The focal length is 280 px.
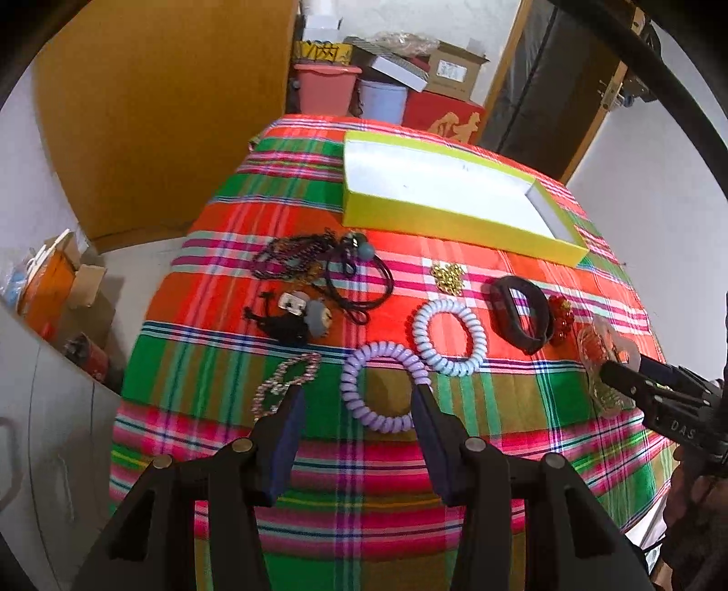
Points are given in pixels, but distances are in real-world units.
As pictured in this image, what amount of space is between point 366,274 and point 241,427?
0.419ft

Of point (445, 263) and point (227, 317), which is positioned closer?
point (227, 317)

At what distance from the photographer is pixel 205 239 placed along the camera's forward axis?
18.8 cm

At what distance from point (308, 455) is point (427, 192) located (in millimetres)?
263

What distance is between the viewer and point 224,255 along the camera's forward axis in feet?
0.599

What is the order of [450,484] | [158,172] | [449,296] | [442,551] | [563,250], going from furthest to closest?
[158,172], [563,250], [449,296], [442,551], [450,484]

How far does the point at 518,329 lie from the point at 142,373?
0.803 feet

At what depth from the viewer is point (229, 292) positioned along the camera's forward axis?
0.547 ft

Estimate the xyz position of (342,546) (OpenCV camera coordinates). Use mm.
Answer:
(-9, 110, 101)

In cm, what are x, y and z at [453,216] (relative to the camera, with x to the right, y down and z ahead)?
(7.4, -8.1, 20.6)

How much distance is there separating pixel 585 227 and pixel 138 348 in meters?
0.587

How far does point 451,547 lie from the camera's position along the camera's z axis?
0.104m

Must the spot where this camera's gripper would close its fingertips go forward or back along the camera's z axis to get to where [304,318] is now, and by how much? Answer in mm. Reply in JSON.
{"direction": "forward", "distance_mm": 19}

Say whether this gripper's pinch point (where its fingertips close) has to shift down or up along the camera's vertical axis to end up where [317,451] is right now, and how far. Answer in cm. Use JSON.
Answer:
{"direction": "down", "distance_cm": 3.2}

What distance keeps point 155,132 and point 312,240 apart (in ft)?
2.393

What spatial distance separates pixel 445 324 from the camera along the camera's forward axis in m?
0.182

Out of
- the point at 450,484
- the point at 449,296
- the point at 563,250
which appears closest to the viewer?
the point at 450,484

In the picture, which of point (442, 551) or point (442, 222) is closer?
point (442, 551)

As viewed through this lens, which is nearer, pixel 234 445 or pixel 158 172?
pixel 234 445

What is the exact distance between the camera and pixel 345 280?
0.619 feet

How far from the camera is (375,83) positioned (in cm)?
73.3

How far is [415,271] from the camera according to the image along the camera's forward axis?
0.205 metres

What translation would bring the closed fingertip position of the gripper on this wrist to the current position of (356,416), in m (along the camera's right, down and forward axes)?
(-0.002, 0.016, 0.005)

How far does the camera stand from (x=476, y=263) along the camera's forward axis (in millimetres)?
222

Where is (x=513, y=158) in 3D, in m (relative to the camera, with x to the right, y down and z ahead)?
(1.106, -1.148, 1.567)

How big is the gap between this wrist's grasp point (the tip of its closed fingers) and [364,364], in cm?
2.5

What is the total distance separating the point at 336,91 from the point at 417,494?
1.024 meters
